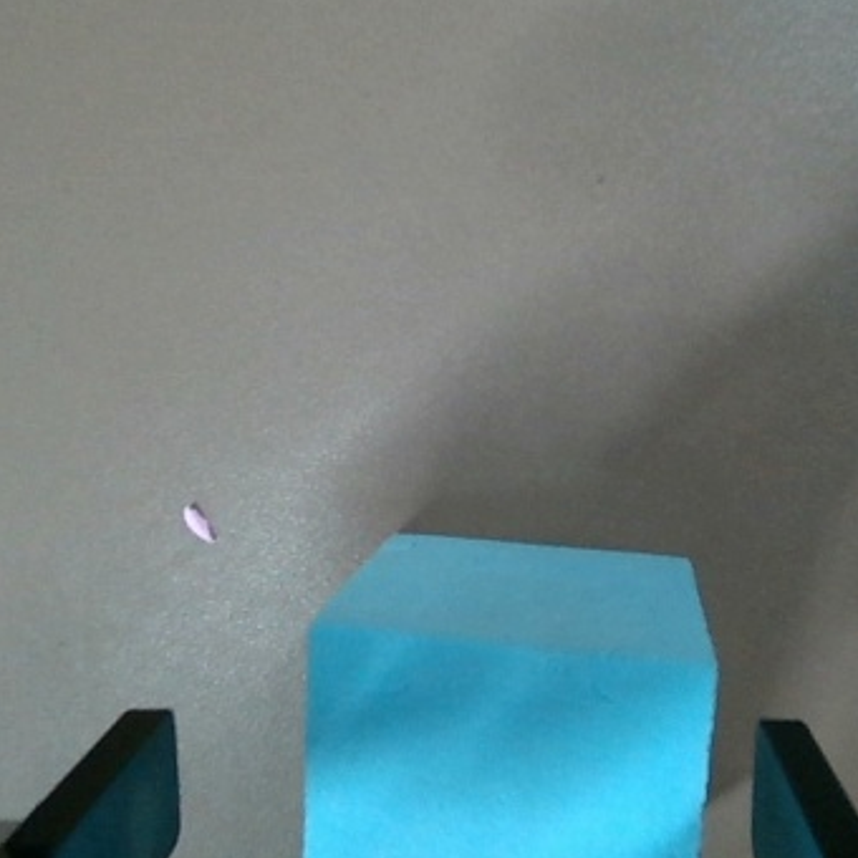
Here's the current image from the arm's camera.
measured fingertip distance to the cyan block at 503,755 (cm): 2
